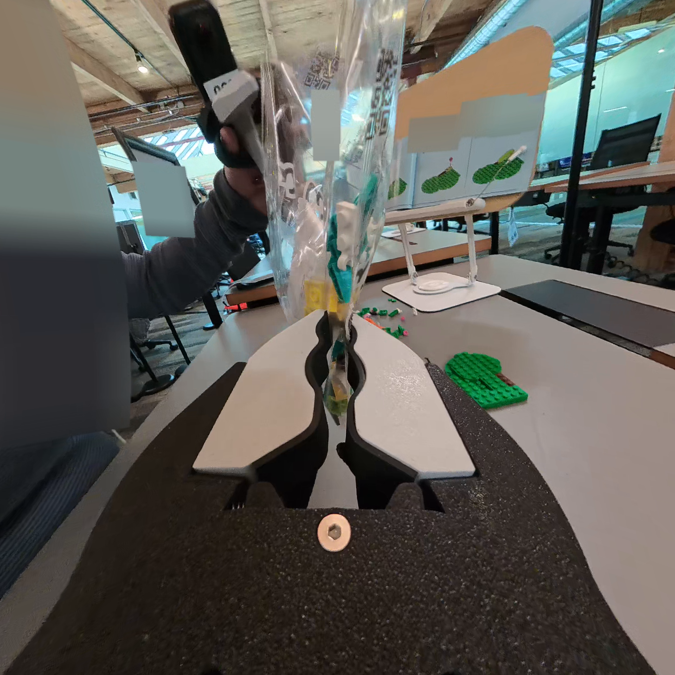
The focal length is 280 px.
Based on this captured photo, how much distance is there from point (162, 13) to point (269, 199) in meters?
5.449

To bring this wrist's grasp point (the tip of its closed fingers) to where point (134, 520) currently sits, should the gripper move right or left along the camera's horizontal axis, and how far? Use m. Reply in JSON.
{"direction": "left", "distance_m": 0.039}

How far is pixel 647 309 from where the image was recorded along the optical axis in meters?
0.371

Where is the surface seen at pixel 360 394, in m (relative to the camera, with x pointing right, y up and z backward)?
(0.007, -0.017, -0.082)

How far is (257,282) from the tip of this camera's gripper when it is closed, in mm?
720

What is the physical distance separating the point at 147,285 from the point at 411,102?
22.17 inches

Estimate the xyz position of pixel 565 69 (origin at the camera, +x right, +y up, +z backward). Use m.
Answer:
(3.145, 3.709, -3.913)

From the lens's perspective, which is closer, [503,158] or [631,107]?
[503,158]

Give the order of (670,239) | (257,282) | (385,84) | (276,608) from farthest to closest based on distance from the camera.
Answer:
(670,239), (257,282), (385,84), (276,608)

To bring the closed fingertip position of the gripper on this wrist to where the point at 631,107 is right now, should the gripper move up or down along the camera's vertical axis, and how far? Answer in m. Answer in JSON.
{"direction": "up", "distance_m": 2.613}

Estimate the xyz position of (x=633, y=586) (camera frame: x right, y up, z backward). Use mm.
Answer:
(150, -126, -143)

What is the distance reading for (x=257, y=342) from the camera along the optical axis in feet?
1.786

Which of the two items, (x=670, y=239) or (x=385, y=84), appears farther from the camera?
(x=670, y=239)

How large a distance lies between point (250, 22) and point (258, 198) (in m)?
5.307

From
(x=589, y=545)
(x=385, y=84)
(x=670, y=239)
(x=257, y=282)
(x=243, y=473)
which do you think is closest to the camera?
(x=243, y=473)

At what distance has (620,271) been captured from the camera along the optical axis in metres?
2.222

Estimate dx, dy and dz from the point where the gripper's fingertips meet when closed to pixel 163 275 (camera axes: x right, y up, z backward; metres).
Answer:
(-0.252, 0.080, -0.266)

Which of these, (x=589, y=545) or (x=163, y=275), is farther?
(x=163, y=275)

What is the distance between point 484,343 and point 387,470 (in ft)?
1.191

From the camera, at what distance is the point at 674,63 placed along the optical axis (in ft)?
9.387

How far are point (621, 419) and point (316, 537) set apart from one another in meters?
0.302

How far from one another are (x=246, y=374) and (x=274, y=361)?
1.0 centimetres

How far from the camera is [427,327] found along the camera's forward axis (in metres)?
0.459

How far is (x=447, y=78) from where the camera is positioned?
475 mm

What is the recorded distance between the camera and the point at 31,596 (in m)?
0.198

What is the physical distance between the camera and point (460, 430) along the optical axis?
0.237 feet

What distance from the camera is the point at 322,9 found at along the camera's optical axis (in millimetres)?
3888
